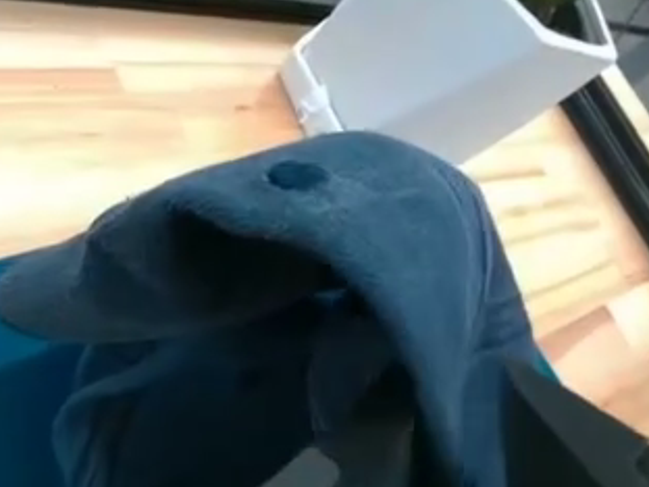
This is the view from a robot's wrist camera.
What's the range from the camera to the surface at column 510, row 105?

The surface at column 510, row 105 sits about 0.345 metres away.

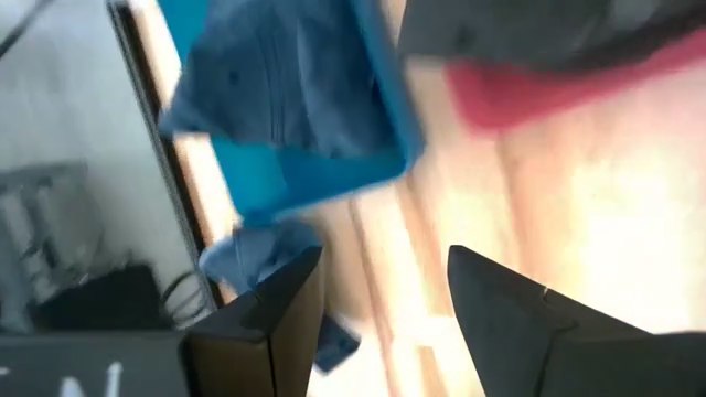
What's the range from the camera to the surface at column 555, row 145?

The surface at column 555, row 145 sits about 0.258 metres away.

